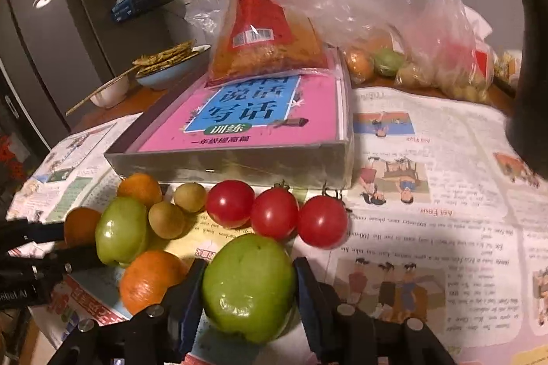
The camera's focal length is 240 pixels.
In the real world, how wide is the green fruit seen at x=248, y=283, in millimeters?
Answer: 41 mm.
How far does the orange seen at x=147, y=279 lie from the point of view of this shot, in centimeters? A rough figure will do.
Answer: 11 cm.
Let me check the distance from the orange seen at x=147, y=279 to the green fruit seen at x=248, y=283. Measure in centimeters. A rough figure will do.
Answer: 5 cm.
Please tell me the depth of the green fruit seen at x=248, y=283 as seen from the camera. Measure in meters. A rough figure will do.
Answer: 0.09 m.
